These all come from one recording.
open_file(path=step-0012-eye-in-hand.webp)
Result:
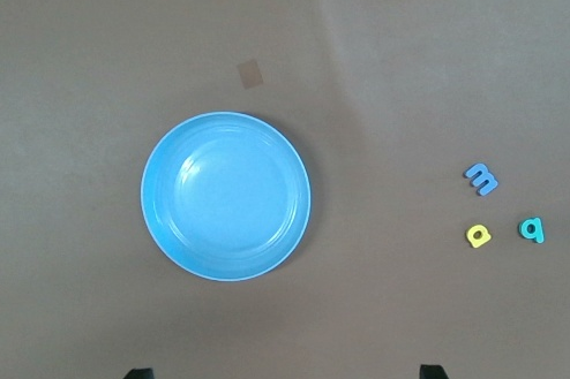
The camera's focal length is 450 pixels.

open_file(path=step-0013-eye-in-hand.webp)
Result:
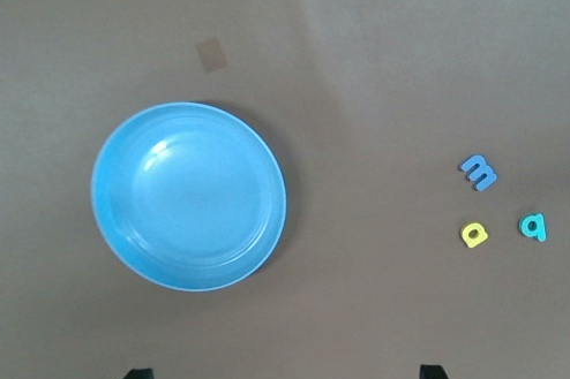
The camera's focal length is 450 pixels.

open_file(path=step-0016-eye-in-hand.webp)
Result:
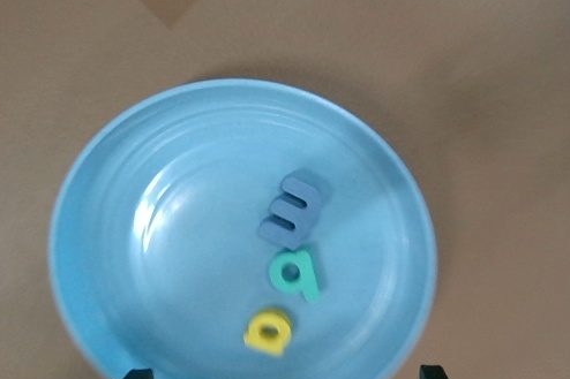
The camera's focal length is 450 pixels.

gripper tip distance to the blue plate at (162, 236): 119 millimetres
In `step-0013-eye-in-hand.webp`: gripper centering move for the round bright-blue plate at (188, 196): Left by 127 millimetres, then up by 46 millimetres
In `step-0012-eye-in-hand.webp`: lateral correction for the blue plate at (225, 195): Left
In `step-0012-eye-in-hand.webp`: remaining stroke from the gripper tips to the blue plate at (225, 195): 377 millimetres
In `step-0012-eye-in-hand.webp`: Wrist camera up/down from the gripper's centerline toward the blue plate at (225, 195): Up
